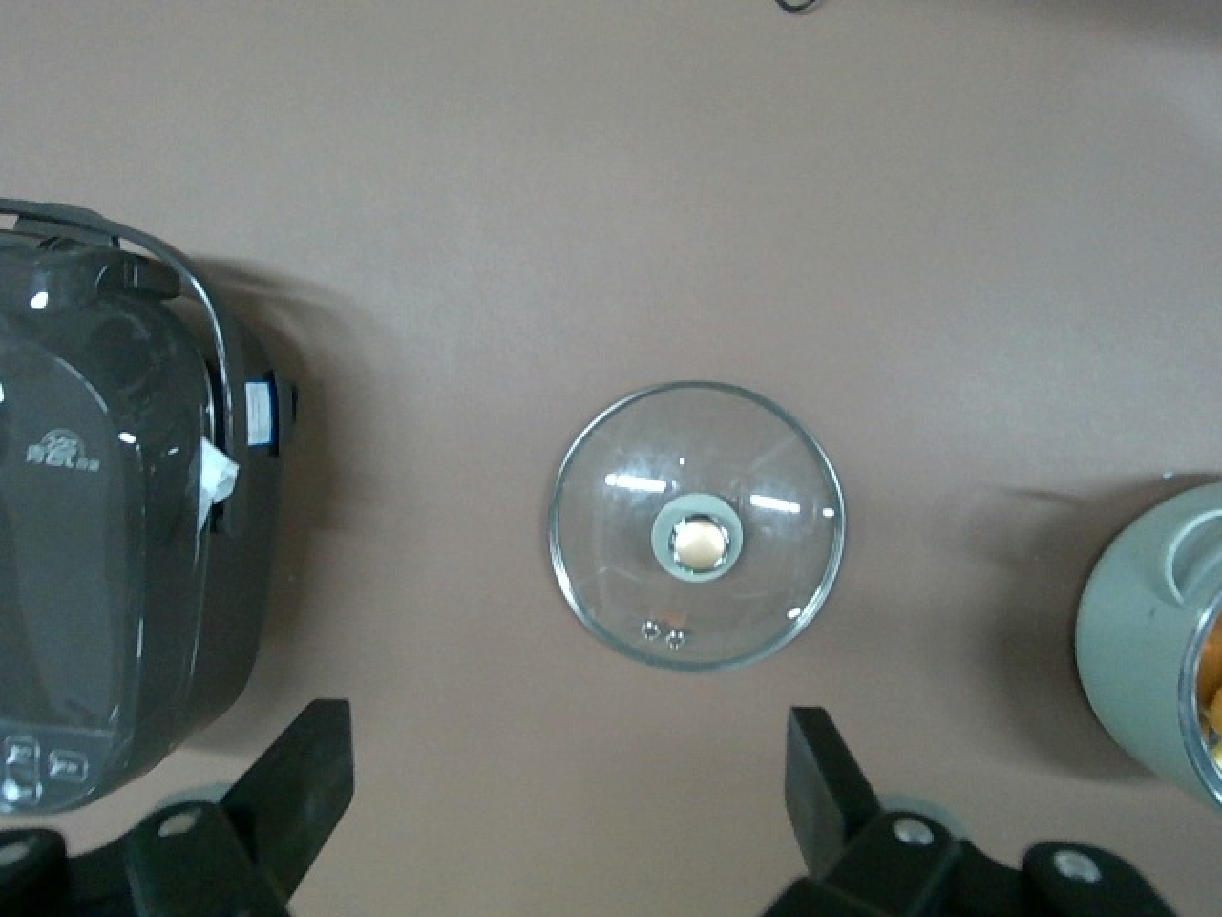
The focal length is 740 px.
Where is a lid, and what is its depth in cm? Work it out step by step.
Position in the image: (697, 505)
Endpoints: (550, 526), (842, 526)
Size in pixels = 842 − 550 = 292 px
Real size ≈ 23.9 cm
Distance from the camera = focal length × real size ÷ size in pixels = 740 × 23.9 ÷ 292 = 60.6 cm
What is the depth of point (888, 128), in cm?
57.4
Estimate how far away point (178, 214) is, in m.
0.599
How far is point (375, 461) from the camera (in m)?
0.614
